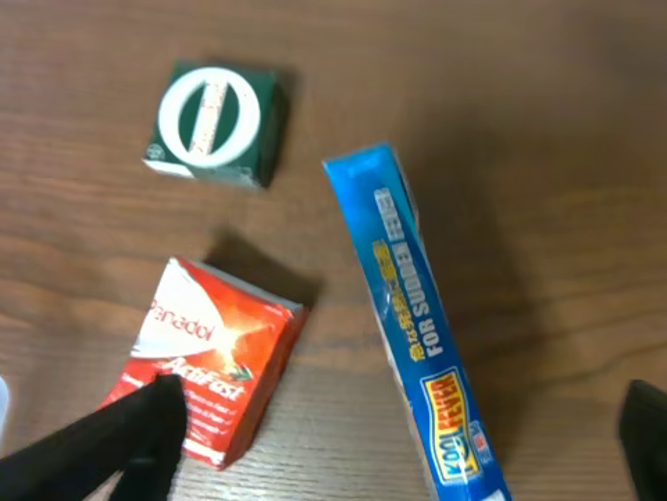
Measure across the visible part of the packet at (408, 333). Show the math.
True size ~ 2.2 cm
Edge pixels: (386, 341), (446, 321)
Size in pixels = sqrt((446 - 386)**2 + (341 - 321)**2) = 63 px
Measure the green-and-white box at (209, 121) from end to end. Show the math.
True size ~ 6.6 cm
Edge pixels: (157, 114), (279, 132)
Size in pixels = sqrt((279 - 157)**2 + (132 - 114)**2) = 123 px
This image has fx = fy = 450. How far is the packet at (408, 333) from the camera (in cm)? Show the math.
Depth = focal length * true size / size in pixels = 450 * 2.2 / 63 = 15.7 cm
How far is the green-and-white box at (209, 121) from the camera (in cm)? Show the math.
Depth = focal length * true size / size in pixels = 450 * 6.6 / 123 = 24.1 cm
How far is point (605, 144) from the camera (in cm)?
26.4
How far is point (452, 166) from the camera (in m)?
0.265
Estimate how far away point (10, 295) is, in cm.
26.2
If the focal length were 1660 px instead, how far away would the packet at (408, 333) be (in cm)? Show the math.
Depth = focal length * true size / size in pixels = 1660 * 2.2 / 63 = 58.0 cm
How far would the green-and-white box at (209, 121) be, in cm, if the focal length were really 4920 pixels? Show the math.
Depth = focal length * true size / size in pixels = 4920 * 6.6 / 123 = 264.0 cm
